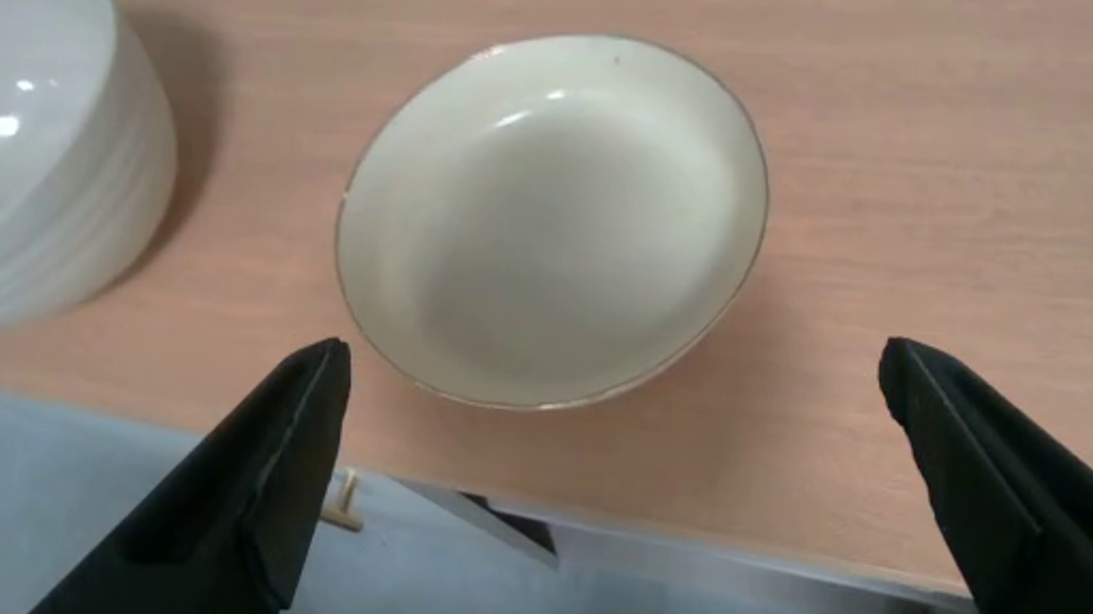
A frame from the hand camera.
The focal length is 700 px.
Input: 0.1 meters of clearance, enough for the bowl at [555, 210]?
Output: Nope
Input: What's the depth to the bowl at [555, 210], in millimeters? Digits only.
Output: 232
